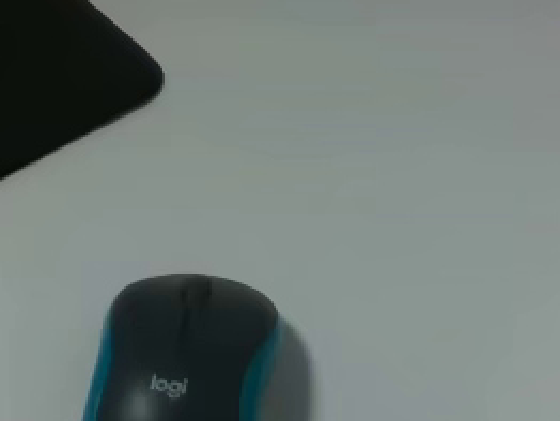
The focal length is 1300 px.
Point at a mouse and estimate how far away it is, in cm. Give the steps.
Position in the image: (189, 338)
Edges: (90, 383), (257, 418)
Apparent size = sqrt((257 - 90)^2 + (418 - 383)^2) = 171 px
Actual size ≈ 5.2 cm
Depth = focal length * actual size / apparent size = 1300 * 5.2 / 171 = 39.5 cm
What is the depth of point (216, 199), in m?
0.492
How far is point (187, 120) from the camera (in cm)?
52.0
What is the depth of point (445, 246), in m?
0.479
